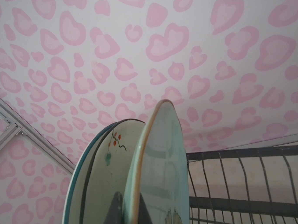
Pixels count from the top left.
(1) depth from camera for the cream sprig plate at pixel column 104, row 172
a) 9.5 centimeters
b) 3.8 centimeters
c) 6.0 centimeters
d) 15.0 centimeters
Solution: d
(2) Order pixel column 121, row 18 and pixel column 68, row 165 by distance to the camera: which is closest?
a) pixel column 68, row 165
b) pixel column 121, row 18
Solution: b
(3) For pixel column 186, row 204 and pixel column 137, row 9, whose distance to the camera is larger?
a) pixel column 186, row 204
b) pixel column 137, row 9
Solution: b
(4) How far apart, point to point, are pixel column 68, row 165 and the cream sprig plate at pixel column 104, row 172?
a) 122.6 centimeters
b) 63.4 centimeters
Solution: b
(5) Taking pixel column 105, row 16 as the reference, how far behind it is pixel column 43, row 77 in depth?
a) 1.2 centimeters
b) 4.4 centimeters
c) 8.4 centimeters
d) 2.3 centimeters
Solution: c
